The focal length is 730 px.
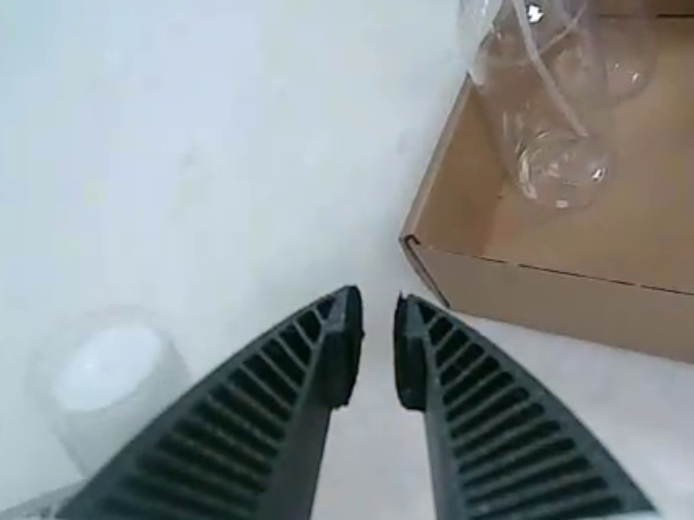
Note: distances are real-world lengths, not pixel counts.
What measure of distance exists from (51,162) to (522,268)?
351 mm

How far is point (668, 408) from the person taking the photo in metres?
0.236

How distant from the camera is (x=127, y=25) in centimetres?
53.6

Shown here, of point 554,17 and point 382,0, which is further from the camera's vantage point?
point 382,0

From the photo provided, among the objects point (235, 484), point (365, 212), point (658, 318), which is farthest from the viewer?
point (365, 212)

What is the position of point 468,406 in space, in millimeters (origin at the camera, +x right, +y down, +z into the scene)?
(18, 22, 109)

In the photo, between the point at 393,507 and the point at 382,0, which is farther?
the point at 382,0

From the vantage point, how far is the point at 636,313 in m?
0.223

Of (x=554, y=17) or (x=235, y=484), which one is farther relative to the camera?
(x=554, y=17)

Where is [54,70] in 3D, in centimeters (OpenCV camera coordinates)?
(-20.8, -13.5, 54.1)

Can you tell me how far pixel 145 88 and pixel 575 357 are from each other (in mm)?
338

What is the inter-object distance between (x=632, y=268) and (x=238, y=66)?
0.276 m

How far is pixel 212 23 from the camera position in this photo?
49.1cm

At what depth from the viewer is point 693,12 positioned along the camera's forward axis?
321mm

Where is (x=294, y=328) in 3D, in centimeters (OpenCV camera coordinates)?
(-0.9, 1.1, 12.5)

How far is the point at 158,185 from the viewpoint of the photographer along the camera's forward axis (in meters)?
0.416

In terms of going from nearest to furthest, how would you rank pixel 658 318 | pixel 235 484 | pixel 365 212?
pixel 235 484 → pixel 658 318 → pixel 365 212

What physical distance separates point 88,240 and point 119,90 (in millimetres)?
128

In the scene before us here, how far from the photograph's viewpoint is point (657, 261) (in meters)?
0.274

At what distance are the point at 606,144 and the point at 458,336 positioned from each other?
0.196m

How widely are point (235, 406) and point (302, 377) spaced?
1.3 cm

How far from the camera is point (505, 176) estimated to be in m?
0.312

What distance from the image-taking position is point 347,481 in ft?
0.881
